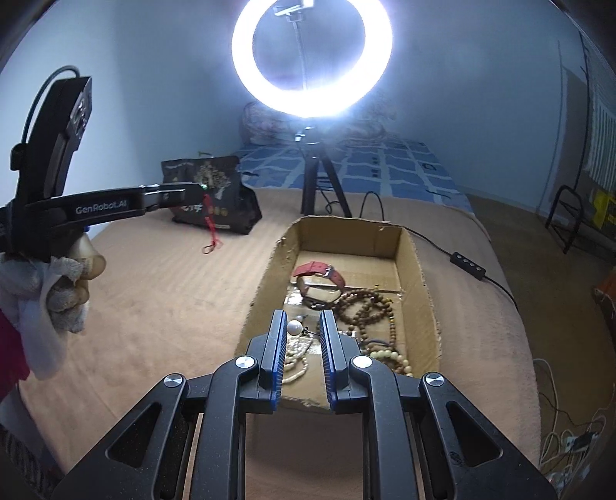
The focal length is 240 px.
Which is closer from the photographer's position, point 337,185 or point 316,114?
point 316,114

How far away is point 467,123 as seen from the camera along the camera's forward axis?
3.578ft

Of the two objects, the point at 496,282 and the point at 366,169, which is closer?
the point at 496,282

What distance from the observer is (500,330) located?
231 millimetres

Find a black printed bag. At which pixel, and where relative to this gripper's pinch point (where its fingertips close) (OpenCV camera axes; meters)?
[220, 192], offset (-0.157, -0.155, 0.287)

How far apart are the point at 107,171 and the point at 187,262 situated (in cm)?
47.2

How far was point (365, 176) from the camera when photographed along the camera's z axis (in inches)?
27.65

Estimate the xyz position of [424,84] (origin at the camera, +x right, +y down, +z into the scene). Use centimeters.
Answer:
(76.0, -106.8, 104.3)

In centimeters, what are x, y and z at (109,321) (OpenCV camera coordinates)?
(-30.7, 10.5, 27.4)

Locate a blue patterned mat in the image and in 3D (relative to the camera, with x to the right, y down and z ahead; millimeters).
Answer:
[385,165], at (306, -333, 797)

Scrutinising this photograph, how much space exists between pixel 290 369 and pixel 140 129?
0.815 m

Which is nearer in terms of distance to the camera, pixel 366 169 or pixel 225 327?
pixel 225 327

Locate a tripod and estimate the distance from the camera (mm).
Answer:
[310,184], 371 mm

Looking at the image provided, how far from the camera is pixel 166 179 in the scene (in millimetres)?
456

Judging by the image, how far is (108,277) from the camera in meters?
0.354

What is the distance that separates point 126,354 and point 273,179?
1.970 ft

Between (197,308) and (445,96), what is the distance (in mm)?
1678

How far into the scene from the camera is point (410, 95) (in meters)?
1.121

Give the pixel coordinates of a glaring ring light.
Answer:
[312, 50]

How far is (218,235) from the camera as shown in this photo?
0.443 metres

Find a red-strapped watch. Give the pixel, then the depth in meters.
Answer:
(320,271), 0.262 meters

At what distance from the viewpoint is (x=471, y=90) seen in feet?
3.074

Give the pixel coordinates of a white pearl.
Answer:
[295, 328]
